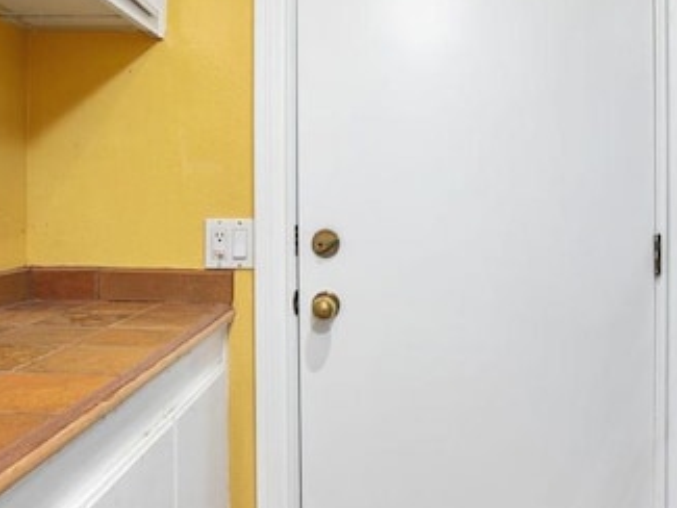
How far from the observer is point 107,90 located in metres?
1.44

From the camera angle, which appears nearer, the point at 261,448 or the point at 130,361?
the point at 130,361

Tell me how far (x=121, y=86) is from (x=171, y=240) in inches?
14.9

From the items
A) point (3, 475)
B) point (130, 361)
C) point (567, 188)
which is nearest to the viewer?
point (3, 475)

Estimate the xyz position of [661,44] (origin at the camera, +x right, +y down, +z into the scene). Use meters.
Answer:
(0.72, -0.47, 1.28)

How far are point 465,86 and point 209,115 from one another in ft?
1.94

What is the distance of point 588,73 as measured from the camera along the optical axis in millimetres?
1302

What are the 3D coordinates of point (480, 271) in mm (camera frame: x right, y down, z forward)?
(320, 36, 1357)

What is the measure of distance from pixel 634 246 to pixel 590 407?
371 millimetres

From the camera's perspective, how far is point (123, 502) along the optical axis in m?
0.89

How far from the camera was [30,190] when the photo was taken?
1.48 m

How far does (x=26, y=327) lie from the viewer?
1.19 metres

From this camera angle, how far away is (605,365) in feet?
4.44

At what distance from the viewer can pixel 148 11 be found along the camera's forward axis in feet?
4.32

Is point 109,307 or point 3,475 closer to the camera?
point 3,475

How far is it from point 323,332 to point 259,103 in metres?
0.54

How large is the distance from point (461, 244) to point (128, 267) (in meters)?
0.77

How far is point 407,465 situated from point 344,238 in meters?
0.53

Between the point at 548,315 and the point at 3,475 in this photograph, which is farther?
the point at 548,315

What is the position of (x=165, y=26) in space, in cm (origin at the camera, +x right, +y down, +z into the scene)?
(-40, -53, 141)

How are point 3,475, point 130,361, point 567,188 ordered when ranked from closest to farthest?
point 3,475, point 130,361, point 567,188

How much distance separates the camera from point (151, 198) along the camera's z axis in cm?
145

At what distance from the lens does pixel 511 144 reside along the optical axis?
1.33 metres
